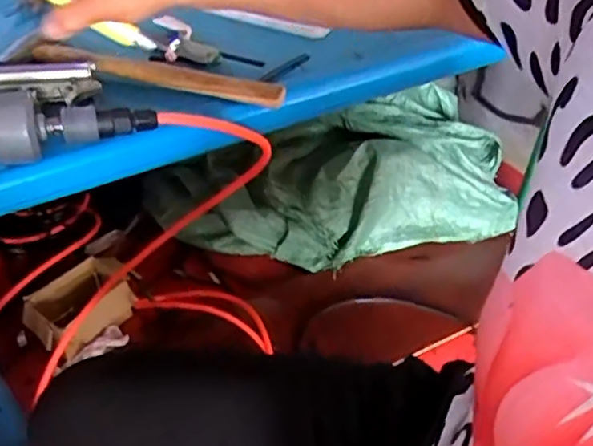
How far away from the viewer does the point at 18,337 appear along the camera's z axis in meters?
0.952

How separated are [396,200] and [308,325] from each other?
27.0 centimetres

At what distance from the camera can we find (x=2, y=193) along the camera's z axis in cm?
50.1

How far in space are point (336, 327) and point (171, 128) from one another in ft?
1.883

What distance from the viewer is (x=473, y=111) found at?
1375 mm

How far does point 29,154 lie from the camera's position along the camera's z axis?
494mm

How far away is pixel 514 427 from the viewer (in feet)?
0.782

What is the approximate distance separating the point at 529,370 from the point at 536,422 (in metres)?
0.020

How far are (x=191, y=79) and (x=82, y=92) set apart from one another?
98 millimetres

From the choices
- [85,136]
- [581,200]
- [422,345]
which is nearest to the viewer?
[581,200]

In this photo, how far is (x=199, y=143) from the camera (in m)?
0.565

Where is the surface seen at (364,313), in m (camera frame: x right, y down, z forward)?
(0.111, 0.147, 1.025)

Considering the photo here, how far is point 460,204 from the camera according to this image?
1.111 m

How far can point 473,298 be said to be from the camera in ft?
3.520

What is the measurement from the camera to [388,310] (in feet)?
3.398

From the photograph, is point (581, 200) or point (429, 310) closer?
point (581, 200)

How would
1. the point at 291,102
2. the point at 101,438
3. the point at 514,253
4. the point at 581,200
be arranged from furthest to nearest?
the point at 291,102
the point at 101,438
the point at 514,253
the point at 581,200

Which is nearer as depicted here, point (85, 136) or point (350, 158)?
point (85, 136)

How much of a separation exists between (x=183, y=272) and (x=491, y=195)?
56.2cm

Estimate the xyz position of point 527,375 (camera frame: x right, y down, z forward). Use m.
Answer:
(0.089, 0.058, 0.241)

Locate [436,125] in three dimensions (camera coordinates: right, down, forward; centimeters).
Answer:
(25.7, -17.9, 115.4)

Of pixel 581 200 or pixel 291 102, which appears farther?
pixel 291 102

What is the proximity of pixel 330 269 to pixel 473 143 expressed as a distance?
34.3 cm
